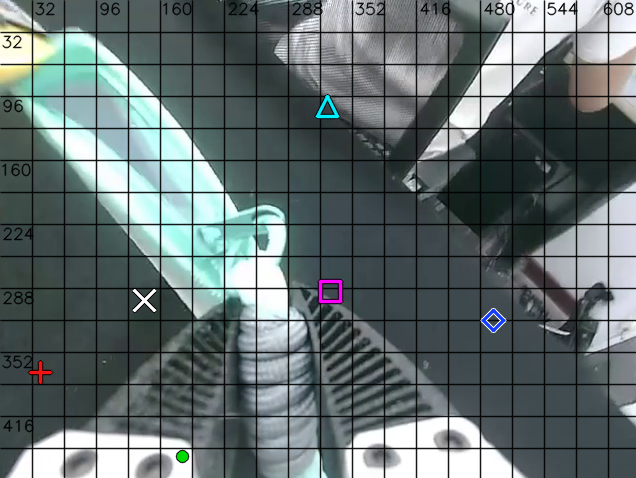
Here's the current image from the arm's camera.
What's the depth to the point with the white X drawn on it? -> 315 mm
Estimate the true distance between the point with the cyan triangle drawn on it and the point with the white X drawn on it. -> 341 mm
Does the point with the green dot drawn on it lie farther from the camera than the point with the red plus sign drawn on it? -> nope
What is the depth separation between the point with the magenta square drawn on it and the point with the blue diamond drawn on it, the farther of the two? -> 67 mm
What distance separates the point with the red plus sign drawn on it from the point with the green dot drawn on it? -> 242 mm
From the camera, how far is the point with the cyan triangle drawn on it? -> 555 mm
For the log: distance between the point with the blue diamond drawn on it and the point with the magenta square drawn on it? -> 179 mm
